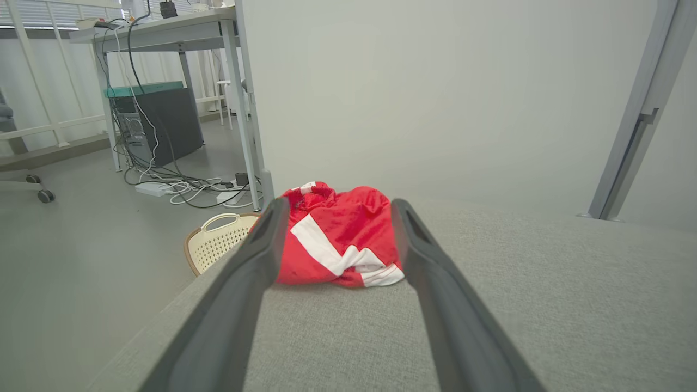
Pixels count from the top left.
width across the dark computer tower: 49.8 cm
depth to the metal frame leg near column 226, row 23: 91.2 cm
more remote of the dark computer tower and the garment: the dark computer tower
